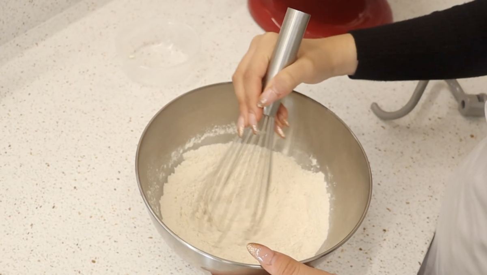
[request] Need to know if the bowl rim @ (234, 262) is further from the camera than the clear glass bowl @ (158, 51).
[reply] No.
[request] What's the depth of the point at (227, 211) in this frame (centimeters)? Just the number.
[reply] 69.9
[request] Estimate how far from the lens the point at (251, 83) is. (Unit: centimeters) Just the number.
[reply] 64.8
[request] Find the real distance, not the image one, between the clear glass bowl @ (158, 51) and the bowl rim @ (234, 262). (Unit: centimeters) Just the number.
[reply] 39.4
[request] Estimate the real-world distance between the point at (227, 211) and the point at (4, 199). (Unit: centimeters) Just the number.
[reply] 24.2
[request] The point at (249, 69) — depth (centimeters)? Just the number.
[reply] 65.6
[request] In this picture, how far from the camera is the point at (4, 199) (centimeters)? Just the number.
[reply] 67.3
